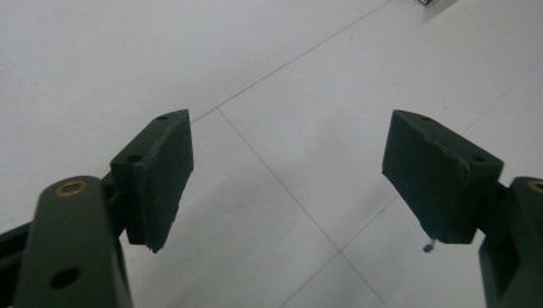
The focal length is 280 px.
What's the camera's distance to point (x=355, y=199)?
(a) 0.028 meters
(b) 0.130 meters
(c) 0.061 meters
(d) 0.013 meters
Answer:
b
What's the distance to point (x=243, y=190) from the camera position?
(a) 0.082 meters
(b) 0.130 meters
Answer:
b
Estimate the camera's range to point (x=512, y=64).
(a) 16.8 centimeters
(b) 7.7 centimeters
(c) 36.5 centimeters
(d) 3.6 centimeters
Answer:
a
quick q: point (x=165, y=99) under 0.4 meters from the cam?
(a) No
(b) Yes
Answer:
b
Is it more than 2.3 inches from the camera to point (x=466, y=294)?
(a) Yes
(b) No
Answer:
a
